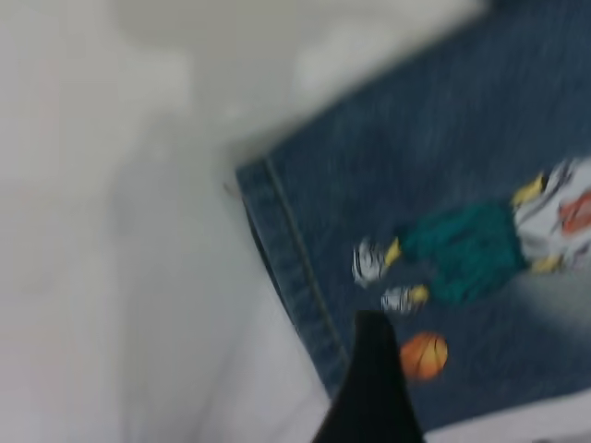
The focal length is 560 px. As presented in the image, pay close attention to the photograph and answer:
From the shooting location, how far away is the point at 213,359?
30.3 cm

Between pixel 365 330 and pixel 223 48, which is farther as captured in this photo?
pixel 223 48

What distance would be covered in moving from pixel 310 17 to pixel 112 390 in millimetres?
213

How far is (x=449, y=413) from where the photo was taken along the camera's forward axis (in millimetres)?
329

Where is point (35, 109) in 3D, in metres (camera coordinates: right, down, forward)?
(-0.119, -0.053, 0.256)

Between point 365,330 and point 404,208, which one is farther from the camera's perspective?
point 404,208

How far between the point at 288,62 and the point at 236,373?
16.5 centimetres

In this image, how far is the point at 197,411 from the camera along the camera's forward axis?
31.0 cm

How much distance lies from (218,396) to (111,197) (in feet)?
0.401

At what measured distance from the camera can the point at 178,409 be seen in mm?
307

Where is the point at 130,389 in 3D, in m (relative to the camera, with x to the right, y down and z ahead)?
(-0.090, 0.085, 0.299)

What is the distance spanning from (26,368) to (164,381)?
68 mm

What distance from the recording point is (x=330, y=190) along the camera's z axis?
0.914 ft

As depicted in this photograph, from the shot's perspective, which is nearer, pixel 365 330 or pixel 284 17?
pixel 365 330

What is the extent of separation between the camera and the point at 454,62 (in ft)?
0.873

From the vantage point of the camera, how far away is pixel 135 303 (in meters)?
0.287

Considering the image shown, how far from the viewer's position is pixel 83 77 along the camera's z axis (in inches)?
10.09

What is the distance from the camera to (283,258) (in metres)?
0.289

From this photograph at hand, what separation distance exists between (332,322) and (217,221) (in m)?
0.082

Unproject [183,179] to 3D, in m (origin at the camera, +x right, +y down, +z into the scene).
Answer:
(-0.057, -0.024, 0.275)
